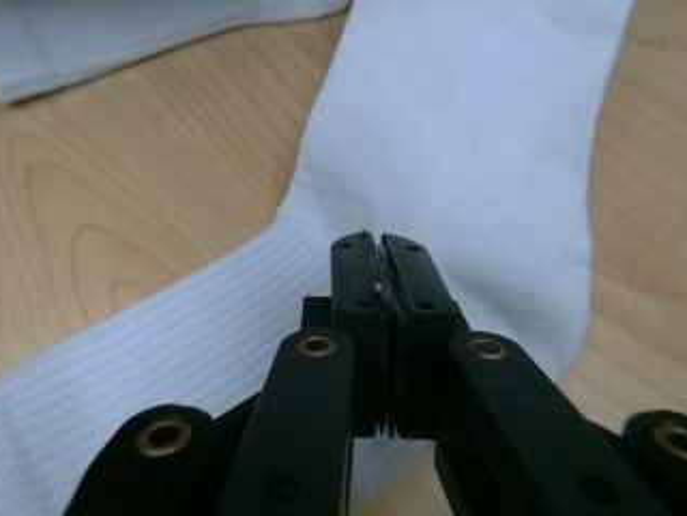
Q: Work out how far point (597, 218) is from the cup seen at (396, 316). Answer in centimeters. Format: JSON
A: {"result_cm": null}
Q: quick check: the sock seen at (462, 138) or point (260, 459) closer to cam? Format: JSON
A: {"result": "point (260, 459)"}
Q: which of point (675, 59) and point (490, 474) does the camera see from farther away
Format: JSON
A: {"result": "point (675, 59)"}
